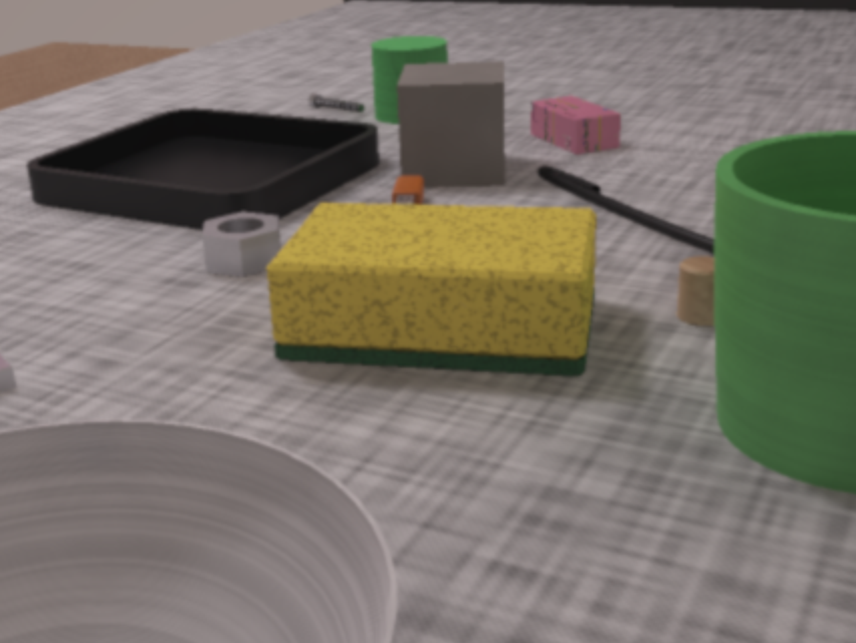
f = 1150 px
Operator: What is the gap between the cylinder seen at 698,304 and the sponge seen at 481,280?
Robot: 0.030 m
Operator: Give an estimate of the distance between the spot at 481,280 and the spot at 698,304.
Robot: 0.088 m
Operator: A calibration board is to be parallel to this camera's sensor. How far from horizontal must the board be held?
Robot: 66 degrees
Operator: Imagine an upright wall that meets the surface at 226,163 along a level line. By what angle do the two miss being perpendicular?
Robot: 0 degrees
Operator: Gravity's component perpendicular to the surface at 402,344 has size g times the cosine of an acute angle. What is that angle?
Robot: 85 degrees
